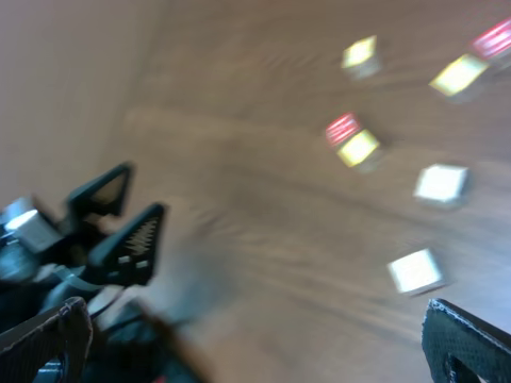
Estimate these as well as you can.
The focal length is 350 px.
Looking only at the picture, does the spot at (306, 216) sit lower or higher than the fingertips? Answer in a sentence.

The spot at (306, 216) is higher in the picture.

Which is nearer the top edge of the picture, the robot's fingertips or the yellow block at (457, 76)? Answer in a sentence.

The yellow block at (457, 76) is nearer the top of the picture than the robot's fingertips.

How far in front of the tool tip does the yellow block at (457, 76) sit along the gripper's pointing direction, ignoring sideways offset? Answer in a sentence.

The approach depth from the fingertips to the yellow block at (457, 76) is about 28.4 centimeters.

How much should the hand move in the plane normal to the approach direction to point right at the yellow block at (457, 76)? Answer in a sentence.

It's 19.8 centimeters to the right and 3.3 centimeters up in the gripper's frame.

